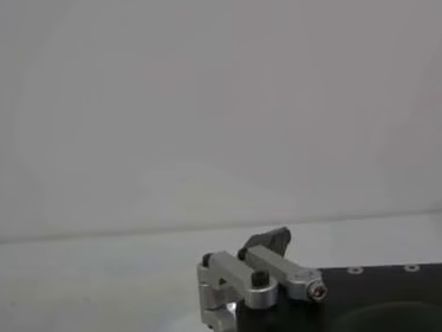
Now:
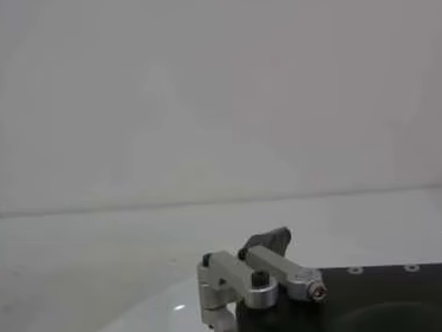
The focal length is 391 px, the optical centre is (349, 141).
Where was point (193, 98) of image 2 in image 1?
[195, 123]
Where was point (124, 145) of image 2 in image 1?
[126, 169]
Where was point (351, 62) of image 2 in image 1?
[354, 87]
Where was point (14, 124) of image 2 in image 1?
[18, 148]
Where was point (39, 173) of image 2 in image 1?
[40, 196]
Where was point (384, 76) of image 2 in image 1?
[387, 101]
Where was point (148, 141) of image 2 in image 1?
[150, 165]
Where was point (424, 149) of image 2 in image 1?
[427, 175]
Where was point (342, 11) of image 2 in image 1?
[344, 37]
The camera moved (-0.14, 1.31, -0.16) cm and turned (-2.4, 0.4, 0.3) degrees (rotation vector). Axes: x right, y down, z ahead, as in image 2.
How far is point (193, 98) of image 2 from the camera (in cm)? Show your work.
Same point in image 1: (195, 123)
Lens distortion: small
Without the rotation = (195, 123) rotated by (2.4, -0.4, -0.3) degrees = (191, 107)
Shift in y = 107 - 98 = 9 px, too small to triangulate
Estimated depth ≈ 53.8 cm
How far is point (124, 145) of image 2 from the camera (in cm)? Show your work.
Same point in image 1: (126, 169)
Lens distortion: small
Without the rotation = (126, 169) rotated by (2.4, -0.4, -0.3) degrees = (123, 154)
Shift in y = 154 - 145 = 9 px, too small to triangulate
Estimated depth ≈ 54.7 cm
